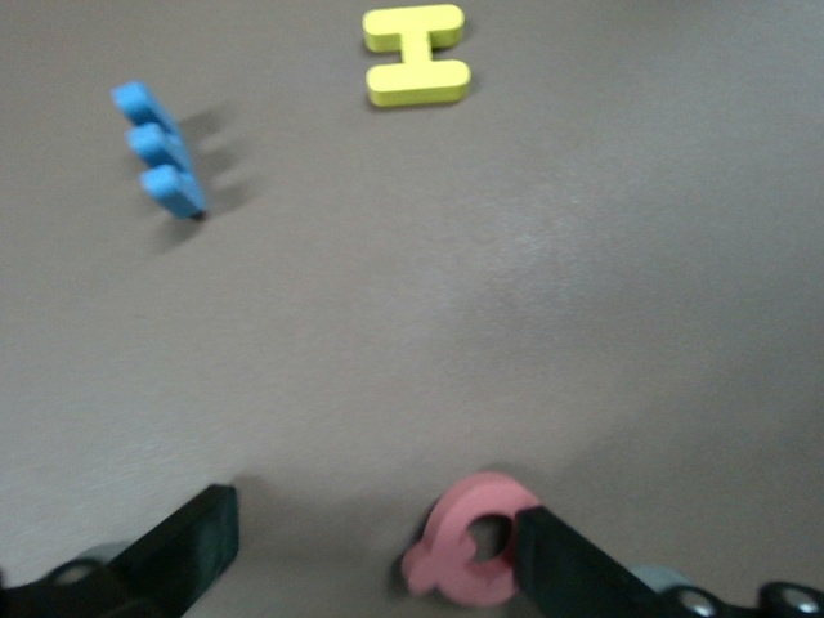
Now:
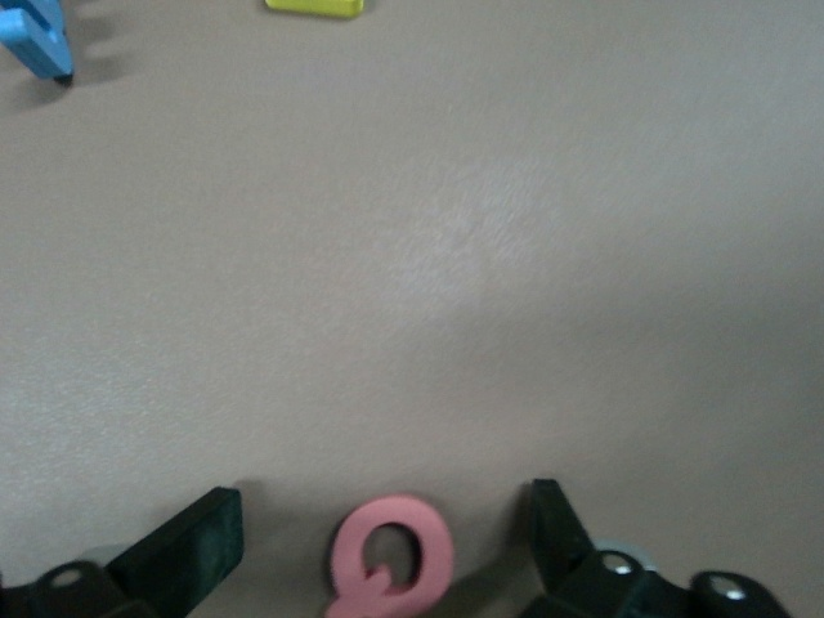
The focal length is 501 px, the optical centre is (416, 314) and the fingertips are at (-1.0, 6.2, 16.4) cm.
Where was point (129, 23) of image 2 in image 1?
[247, 150]
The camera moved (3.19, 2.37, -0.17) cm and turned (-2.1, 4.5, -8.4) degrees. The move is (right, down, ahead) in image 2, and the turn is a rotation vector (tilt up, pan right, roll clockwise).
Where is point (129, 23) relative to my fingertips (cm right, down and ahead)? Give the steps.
Same point in image 1: (247, 150)
Lens distortion: small
Without the rotation = (247, 150) rotated by (2.1, -4.5, 8.4) degrees = (228, 97)
Shift in x = 228 − 129 = 99 px
Pixels from centre = 228 − 416 = -188 px
Depth = (focal length × move right − pixels from centre × move ahead) ÷ shift = (501 × 3.19 − (-188) × (-0.17)) ÷ 99 = (1598.19 − 31.96) ÷ 99 = 1566.23 ÷ 99 = 15.8 cm
Right of the camera = (x − centre x) × depth ÷ focal length = (129 − 416) × 15.8 ÷ 501 = -9.1 cm
Down from the camera = (y − centre y) × depth ÷ focal length = (23 − 314) × 15.8 ÷ 501 = -9.2 cm
From the fingertips = (right, down, depth) − fingertips = (-9.1, -9.2, 15.8) − (-1.0, 6.2, 16.4) = (-8.1, -15.4, -0.6) cm
If I closed now, would that point be between the fingertips? no
